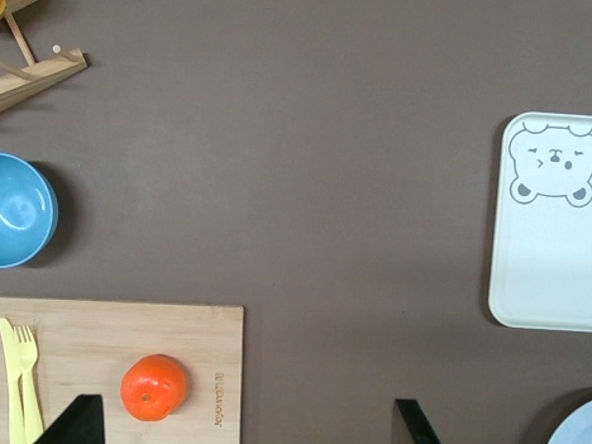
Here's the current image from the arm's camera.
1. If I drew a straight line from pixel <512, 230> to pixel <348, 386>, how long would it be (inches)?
~11.2 in
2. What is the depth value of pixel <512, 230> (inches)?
~24.4 in
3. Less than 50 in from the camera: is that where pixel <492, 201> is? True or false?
true
